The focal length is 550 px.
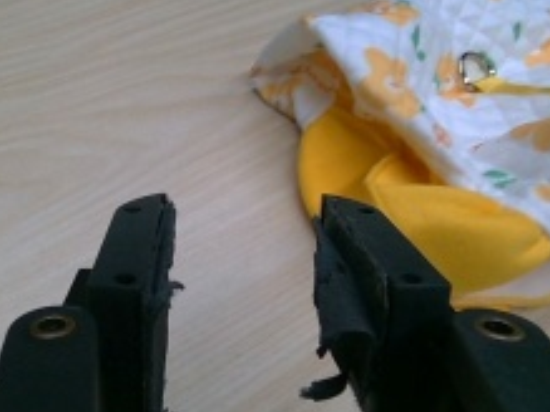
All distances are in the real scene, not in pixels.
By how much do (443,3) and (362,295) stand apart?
0.217 m

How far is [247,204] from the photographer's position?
203mm

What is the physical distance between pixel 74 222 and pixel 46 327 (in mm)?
118

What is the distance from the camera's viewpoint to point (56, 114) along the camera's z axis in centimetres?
20.7

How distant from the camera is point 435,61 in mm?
238

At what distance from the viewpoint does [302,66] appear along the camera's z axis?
0.730 ft

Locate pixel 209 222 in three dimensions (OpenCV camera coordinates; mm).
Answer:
(-24, 6, 194)

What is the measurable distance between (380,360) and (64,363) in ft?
0.140

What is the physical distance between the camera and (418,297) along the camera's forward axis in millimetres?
77

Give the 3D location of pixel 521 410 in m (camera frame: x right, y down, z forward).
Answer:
(0.025, 0.021, 0.060)

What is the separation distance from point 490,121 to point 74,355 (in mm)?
213

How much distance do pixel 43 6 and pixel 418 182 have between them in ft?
0.613

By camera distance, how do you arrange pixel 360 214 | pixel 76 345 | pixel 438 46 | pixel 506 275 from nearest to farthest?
1. pixel 76 345
2. pixel 360 214
3. pixel 506 275
4. pixel 438 46

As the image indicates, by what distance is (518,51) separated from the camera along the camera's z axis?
0.924ft

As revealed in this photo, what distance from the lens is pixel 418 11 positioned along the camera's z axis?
0.227 m

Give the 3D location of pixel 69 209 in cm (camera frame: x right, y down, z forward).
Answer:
(-7.2, 0.1, 18.2)

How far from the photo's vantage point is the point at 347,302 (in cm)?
8.5

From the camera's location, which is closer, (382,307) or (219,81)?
(382,307)

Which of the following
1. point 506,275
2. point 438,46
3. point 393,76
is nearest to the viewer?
point 506,275

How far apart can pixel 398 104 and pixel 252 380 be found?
102 mm

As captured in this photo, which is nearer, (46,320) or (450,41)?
(46,320)

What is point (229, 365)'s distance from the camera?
0.163 m

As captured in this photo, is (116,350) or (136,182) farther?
(136,182)
